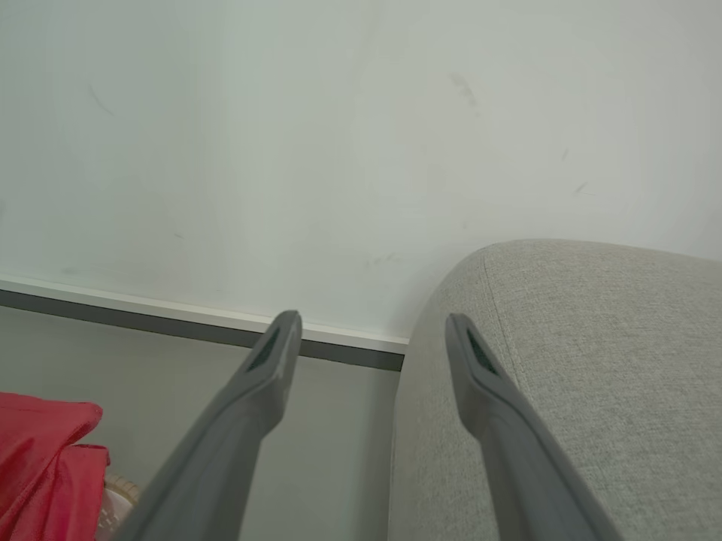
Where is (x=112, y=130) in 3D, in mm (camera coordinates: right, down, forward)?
(-304, -171, 464)

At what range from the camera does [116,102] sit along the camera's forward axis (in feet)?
1.465

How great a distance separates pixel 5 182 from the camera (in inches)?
20.37

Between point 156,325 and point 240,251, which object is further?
point 156,325

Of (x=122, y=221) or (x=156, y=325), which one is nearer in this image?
(x=122, y=221)

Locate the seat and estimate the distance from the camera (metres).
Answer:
(650, 360), 0.181 metres

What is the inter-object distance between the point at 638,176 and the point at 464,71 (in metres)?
0.238

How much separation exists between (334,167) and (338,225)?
0.074 m

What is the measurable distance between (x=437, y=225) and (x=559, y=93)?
7.54 inches

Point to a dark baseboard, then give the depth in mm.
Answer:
[123, 318], 622 mm

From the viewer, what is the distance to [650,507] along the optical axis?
0.123 metres

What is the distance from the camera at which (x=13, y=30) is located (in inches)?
16.44

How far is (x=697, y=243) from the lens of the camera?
0.442 meters

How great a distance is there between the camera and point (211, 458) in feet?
0.208

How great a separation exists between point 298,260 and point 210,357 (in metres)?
0.232

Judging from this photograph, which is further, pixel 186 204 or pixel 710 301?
pixel 186 204

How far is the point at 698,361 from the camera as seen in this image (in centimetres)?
17.5

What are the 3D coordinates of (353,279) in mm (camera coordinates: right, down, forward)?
(-12, 13, 534)

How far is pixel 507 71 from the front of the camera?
38.2 cm
